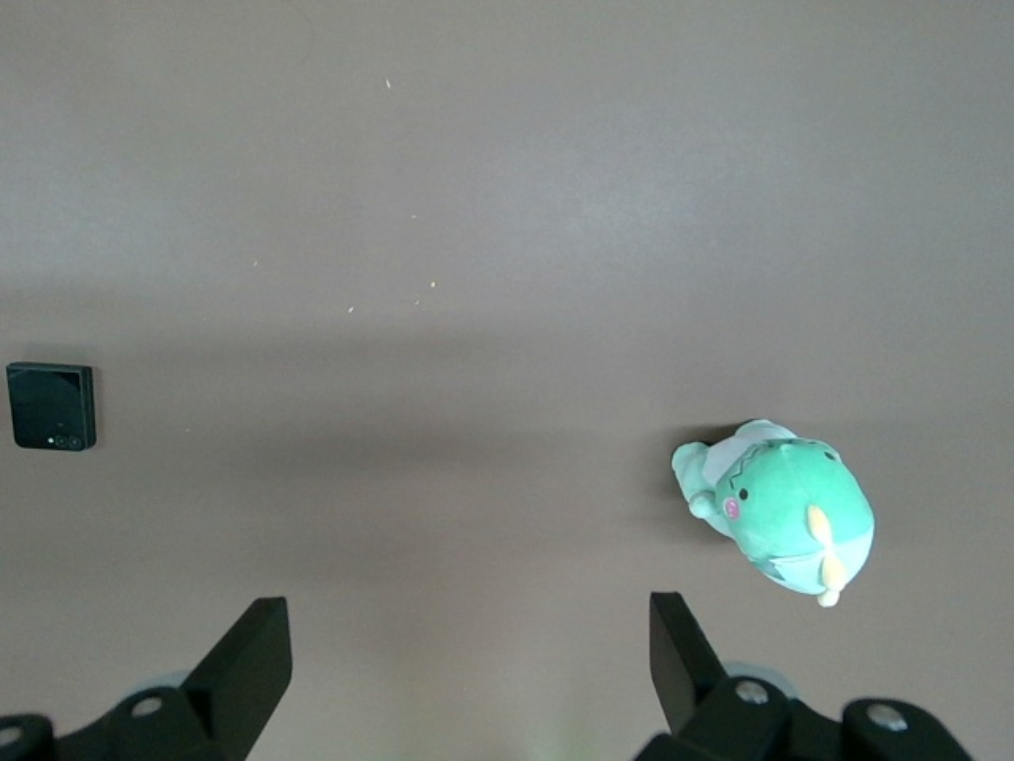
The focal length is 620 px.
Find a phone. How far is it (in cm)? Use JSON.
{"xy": [51, 406], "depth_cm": 58.7}
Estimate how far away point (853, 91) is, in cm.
52.6
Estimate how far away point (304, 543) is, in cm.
62.2
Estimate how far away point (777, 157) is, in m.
0.538
